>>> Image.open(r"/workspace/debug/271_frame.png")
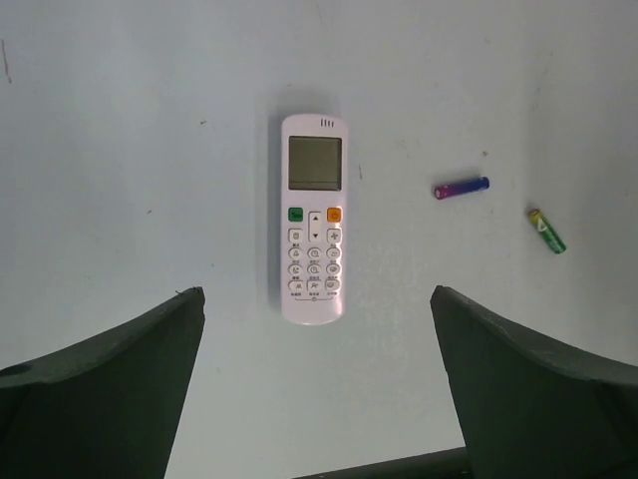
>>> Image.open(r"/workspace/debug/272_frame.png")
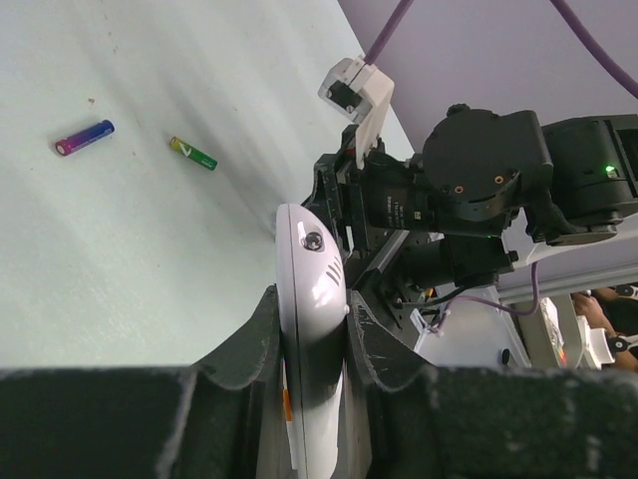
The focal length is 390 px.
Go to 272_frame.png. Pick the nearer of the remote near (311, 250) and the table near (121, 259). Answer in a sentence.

It looks like the remote is nearer.

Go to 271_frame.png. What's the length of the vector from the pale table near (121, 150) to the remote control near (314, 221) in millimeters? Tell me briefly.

Roughly 136 mm.

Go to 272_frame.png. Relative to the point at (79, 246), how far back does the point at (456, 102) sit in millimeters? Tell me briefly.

Looks like 468 mm.

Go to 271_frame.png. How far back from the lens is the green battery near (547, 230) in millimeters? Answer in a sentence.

It's roughly 318 mm from the lens.

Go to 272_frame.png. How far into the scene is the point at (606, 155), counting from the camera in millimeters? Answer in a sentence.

It's 255 mm away.

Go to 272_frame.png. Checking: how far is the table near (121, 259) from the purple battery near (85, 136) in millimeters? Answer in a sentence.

I get 91 mm.

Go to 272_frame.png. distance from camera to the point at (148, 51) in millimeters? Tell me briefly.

About 342 mm from the camera.

